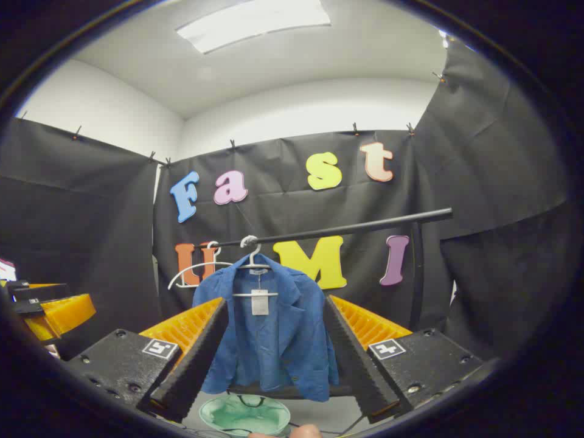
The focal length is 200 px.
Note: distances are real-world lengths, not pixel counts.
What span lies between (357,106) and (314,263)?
6.290ft

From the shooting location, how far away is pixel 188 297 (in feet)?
3.17

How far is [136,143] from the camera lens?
4.560ft

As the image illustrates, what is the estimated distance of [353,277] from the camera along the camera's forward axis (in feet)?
3.15

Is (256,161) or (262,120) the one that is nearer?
(256,161)

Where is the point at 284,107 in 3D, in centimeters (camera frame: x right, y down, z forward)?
(-5.6, -139.7, 183.0)

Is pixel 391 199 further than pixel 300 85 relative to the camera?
No

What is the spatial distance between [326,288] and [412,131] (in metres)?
1.39

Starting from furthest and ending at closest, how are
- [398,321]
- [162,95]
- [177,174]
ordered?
1. [162,95]
2. [177,174]
3. [398,321]

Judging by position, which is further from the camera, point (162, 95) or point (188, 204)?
point (162, 95)

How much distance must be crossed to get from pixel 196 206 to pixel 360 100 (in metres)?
2.11

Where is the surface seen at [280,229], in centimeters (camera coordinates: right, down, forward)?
(-6.4, 6.2, 105.8)

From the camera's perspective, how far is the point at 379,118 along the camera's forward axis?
163.6 centimetres

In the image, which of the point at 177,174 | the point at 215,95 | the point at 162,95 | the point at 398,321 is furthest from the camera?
the point at 215,95

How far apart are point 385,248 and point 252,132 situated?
1.71m

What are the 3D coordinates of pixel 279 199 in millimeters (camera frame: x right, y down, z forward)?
(-71, -125, 1108)

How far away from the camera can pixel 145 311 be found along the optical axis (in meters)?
0.79

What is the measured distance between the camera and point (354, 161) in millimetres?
1135

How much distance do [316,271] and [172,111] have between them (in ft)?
9.18

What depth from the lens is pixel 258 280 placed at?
56.1cm

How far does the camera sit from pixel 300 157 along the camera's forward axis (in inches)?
46.14

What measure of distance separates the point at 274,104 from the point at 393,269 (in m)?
2.17

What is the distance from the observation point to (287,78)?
6.017ft
